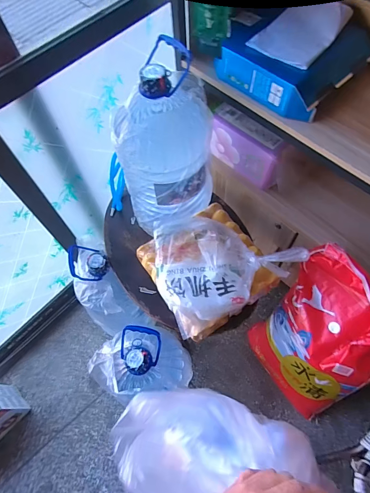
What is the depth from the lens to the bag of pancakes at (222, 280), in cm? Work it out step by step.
Edges: (182, 338), (304, 249)
Actual size across the view ≈ 39.5 cm
Apparent size = √((304 − 182)² + (338 − 249)²) = 151 px
Focal length ≈ 320 px
Distance = focal length × actual size / apparent size = 320 × 39.5 / 151 = 83.7 cm
